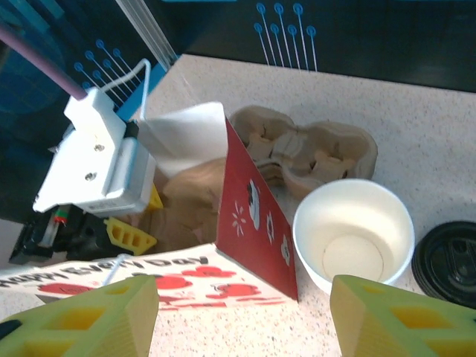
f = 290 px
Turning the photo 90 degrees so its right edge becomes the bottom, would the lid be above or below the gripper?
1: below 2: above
1
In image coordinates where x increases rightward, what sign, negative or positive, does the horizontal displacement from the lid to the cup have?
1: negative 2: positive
1
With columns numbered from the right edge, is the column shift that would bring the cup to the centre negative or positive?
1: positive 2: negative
1
